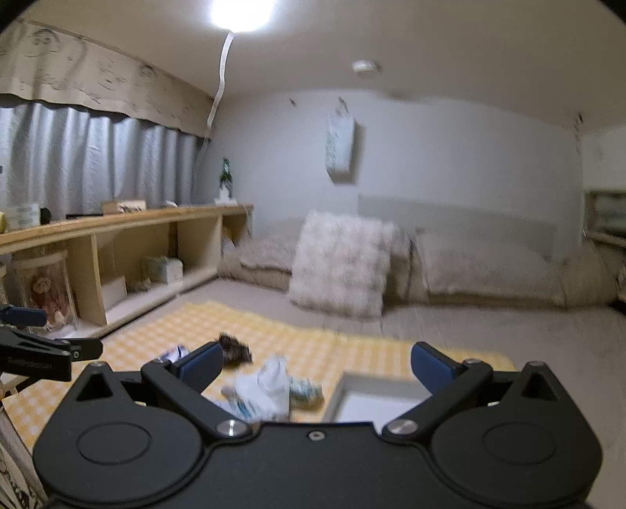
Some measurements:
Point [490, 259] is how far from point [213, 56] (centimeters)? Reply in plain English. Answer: distance from point [213, 56] to point [490, 259] is roughly 145.3 centimeters
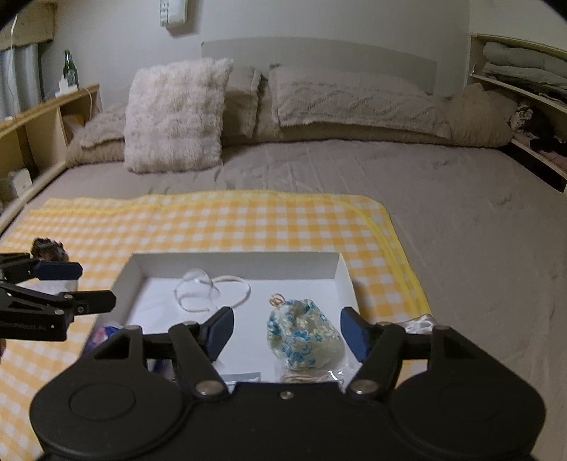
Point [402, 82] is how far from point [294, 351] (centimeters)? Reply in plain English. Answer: distance from point [294, 351] to point [402, 82] is roughly 116.7 centimeters
